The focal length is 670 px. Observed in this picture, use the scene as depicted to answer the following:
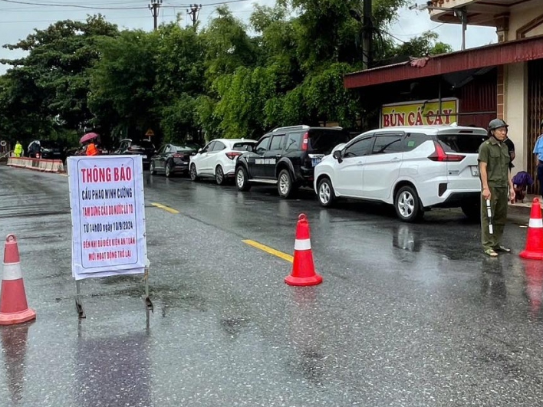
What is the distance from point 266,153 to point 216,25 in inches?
382

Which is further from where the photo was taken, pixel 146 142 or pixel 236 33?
pixel 146 142

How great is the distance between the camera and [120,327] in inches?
220

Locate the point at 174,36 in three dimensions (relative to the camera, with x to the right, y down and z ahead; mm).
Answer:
(-4924, -8488, 33613)

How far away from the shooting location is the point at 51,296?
264 inches

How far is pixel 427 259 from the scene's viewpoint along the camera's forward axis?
825 cm

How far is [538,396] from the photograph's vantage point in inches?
154

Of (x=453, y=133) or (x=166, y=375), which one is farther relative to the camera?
(x=453, y=133)

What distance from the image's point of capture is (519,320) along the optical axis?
5.48 metres

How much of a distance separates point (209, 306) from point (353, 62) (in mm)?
16023

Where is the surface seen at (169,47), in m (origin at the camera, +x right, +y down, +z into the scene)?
(-5.19, -7.90, 33.62)

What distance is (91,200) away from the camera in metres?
6.23

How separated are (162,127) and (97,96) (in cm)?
458

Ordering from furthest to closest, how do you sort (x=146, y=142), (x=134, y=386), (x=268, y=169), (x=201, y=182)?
(x=146, y=142), (x=201, y=182), (x=268, y=169), (x=134, y=386)

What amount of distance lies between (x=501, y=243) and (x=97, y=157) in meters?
6.03

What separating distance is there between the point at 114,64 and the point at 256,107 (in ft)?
45.8

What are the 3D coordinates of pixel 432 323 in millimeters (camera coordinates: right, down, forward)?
(1294, 966, 5402)

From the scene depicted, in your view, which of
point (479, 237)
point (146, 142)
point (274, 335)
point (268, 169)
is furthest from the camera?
point (146, 142)

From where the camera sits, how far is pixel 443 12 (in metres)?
17.6

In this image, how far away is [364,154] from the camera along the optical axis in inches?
516

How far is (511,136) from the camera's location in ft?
51.5

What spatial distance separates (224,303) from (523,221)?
7651 millimetres

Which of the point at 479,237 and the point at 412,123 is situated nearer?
the point at 479,237
